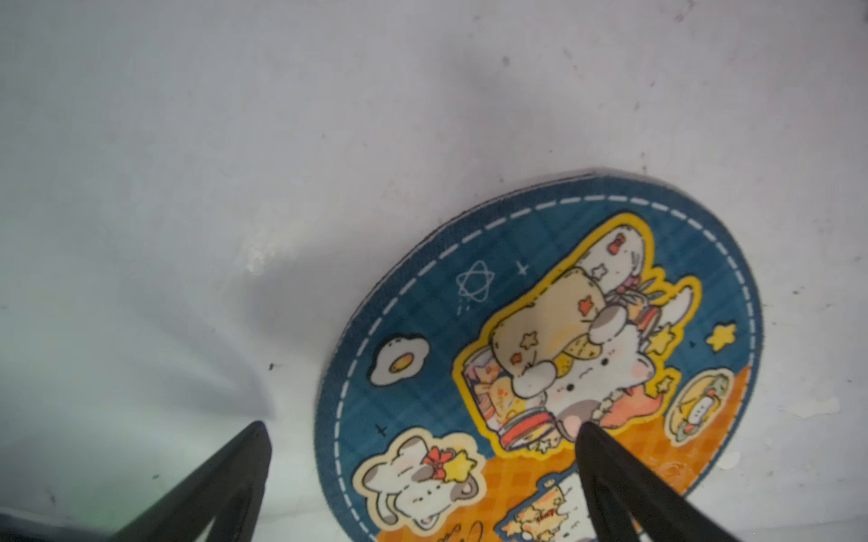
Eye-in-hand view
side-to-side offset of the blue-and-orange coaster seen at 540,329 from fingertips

right: 37 mm

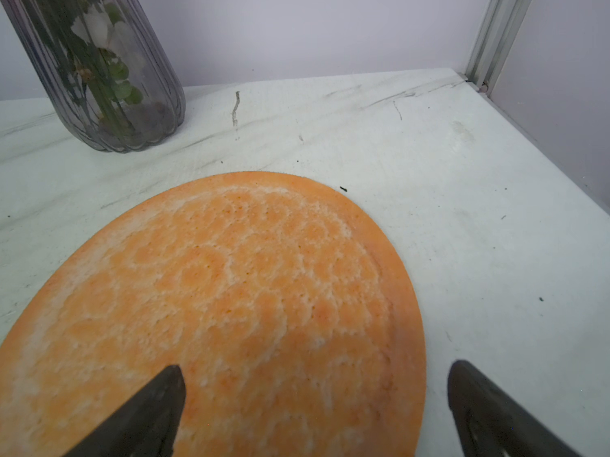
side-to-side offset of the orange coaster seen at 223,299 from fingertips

left: 52 mm

